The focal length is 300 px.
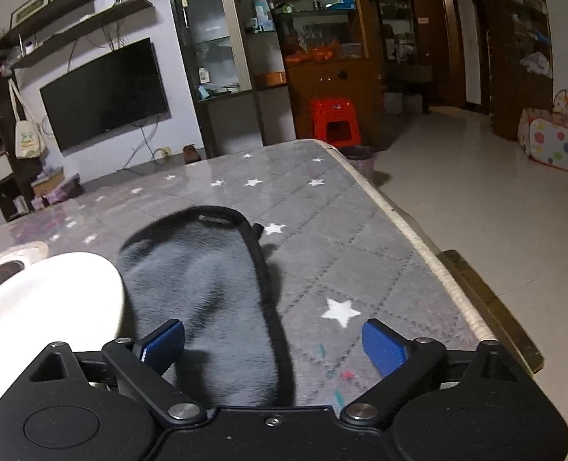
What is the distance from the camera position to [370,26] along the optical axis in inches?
73.36

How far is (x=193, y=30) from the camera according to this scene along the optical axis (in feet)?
5.211

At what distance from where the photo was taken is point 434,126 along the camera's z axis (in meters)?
2.909

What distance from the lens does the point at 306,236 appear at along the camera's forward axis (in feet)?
0.813

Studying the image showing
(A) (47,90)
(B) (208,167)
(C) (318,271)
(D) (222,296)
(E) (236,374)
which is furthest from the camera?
(A) (47,90)

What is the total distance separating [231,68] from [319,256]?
1.799 metres

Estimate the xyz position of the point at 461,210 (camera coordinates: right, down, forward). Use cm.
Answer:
(92.8, -11.3, 138.5)

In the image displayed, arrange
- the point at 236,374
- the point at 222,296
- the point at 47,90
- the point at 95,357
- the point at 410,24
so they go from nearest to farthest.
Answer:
the point at 95,357, the point at 236,374, the point at 222,296, the point at 47,90, the point at 410,24

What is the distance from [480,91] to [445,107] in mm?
621

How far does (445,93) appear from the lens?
3617 mm

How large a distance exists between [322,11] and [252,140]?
1.191 m

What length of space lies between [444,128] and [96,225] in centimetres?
332.7

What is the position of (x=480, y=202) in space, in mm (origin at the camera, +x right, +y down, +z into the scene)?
(1099, -169, 1429)

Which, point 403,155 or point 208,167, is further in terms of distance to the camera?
point 403,155

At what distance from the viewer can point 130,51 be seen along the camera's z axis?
166.8 centimetres

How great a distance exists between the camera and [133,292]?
174 mm

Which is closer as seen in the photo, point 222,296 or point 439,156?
point 222,296

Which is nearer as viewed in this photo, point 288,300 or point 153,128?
point 288,300

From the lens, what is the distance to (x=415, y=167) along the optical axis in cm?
192.2

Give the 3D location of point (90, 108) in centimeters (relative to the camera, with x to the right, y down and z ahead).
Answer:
(-144.0, -94.7, 180.3)

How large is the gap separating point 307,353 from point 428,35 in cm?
466.1

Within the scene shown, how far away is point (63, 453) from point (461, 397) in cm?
8.1

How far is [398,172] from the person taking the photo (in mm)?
1865
